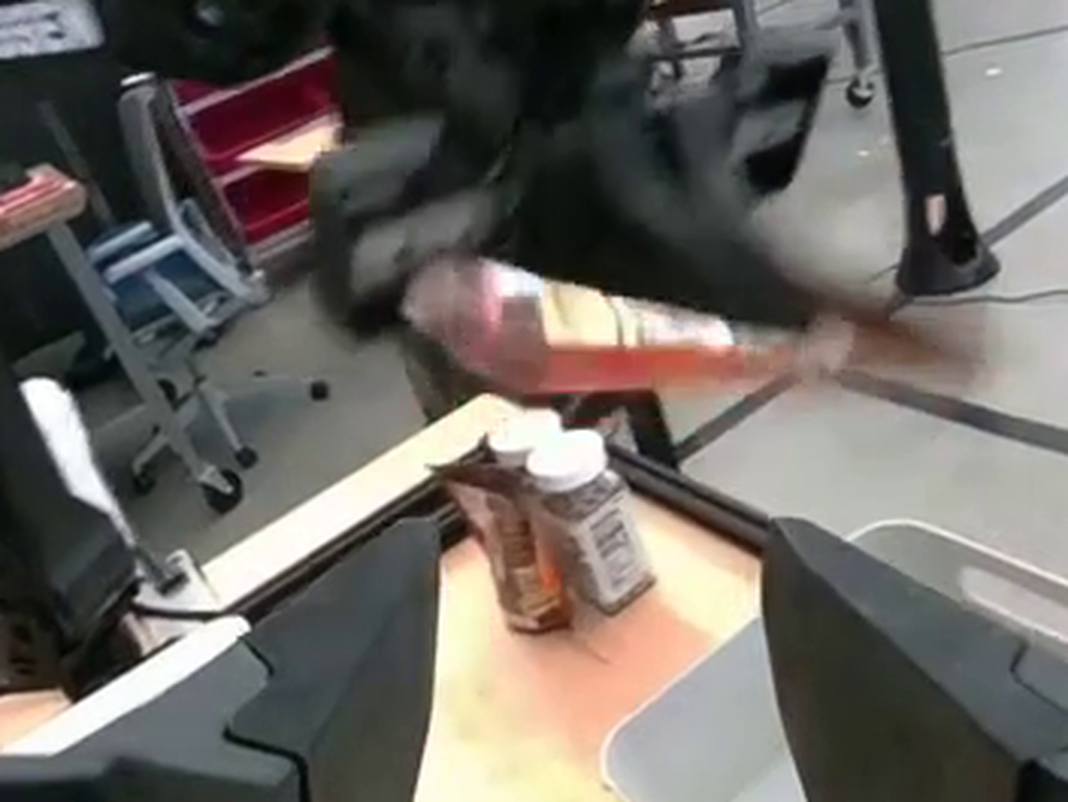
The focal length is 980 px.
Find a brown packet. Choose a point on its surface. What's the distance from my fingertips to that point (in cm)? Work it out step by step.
Where the fingertips would meet: at (600, 552), depth ≈ 10.9 cm
Brown packet: at (485, 488), depth ≈ 57.5 cm
Forward = object depth - fingertip depth = 57.5 - 10.9 = 46.6 cm
Right of the fingertips ≈ -2.2 cm
Down from the fingertips ≈ 4.2 cm
Distance = sqrt(forward^2 + right^2 + down^2) = sqrt(46.6^2 + (-2.2)^2 + 4.2^2) = 46.8 cm
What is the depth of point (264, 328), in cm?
372.8
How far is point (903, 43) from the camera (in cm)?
226.0
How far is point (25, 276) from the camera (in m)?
2.744
